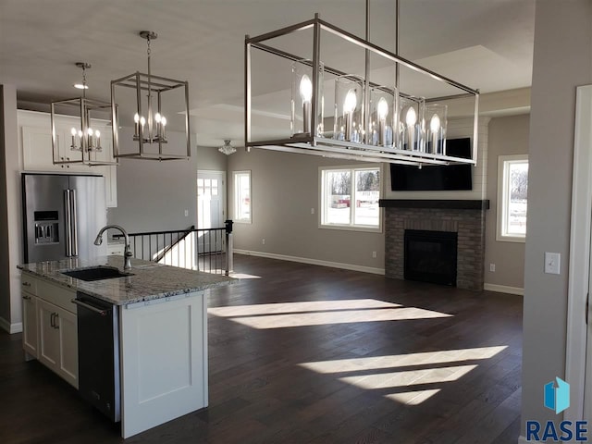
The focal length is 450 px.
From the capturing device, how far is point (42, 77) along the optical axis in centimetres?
457

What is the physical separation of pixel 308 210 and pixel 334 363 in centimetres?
600

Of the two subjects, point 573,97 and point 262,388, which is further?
point 262,388

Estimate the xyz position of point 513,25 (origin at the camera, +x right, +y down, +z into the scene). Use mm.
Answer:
(1511, -1364, 3127)

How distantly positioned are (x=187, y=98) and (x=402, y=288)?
511 centimetres

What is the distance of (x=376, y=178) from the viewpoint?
343 inches

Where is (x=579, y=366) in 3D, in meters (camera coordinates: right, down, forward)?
(1.56, 0.79, 2.47)

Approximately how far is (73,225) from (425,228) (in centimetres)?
538

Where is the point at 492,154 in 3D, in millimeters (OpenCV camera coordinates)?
(3044, -1053, 6980)

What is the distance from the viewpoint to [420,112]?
7.59 ft

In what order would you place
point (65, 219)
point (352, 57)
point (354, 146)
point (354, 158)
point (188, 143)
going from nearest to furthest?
point (354, 146), point (354, 158), point (188, 143), point (352, 57), point (65, 219)

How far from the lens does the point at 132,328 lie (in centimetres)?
286

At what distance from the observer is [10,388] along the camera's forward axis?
11.6 feet

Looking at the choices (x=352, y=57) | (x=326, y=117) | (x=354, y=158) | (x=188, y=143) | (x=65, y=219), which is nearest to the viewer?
(x=354, y=158)

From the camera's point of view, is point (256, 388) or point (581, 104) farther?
point (256, 388)

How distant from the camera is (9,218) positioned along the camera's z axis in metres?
4.83

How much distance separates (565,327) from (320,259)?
23.7 ft

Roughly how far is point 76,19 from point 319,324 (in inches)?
151

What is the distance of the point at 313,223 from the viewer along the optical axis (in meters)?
9.78

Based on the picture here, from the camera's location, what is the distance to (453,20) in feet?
9.95

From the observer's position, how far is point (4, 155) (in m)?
4.81

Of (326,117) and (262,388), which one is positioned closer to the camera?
(262,388)

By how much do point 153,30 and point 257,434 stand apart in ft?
9.47
